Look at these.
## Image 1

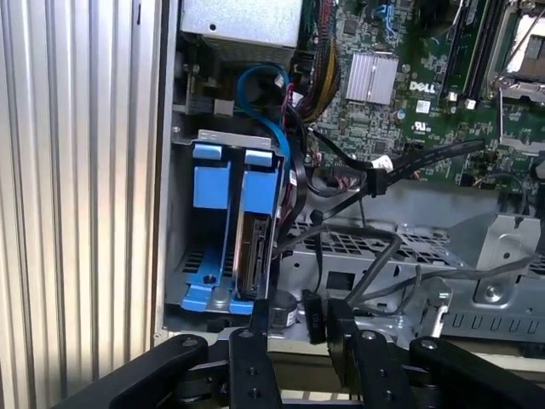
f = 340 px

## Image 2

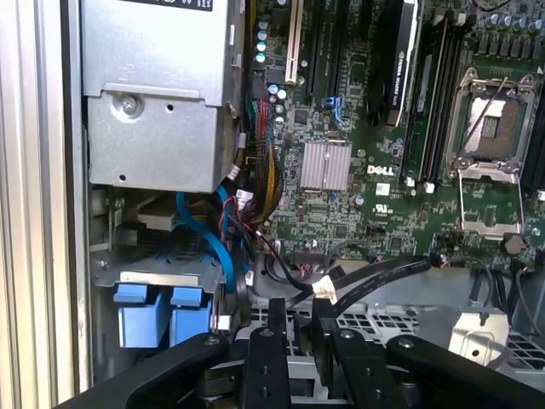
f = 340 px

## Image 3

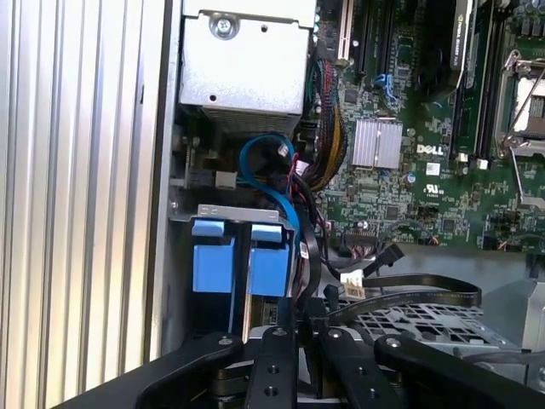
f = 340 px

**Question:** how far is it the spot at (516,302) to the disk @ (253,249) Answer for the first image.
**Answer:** Straight-line distance, the spot at (516,302) to the disk @ (253,249): 25.8 cm.

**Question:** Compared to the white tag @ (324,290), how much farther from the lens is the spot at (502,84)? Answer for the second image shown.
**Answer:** Relative to the camera, the spot at (502,84) is deeper than the white tag @ (324,290) by 9.0 cm.

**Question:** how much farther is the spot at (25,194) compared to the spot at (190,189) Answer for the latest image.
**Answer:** The spot at (25,194) is farther from the camera than the spot at (190,189) by 12.6 cm.

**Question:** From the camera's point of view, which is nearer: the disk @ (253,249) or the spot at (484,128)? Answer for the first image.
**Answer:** In the comparison between the disk @ (253,249) and the spot at (484,128), the closer to the camera is the disk @ (253,249).

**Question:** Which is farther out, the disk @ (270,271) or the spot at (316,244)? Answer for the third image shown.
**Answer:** From the camera's viewpoint, the farther of the disk @ (270,271) and the spot at (316,244) is the spot at (316,244).

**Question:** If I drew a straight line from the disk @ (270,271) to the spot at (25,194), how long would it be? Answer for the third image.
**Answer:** The disk @ (270,271) and the spot at (25,194) are 28.3 cm apart.

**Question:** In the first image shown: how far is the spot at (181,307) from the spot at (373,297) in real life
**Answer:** The estimated distance from the spot at (181,307) to the spot at (373,297) is 16.0 cm.

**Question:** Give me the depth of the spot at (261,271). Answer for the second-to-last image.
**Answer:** The spot at (261,271) appears at a camera distance of 34.9 cm.

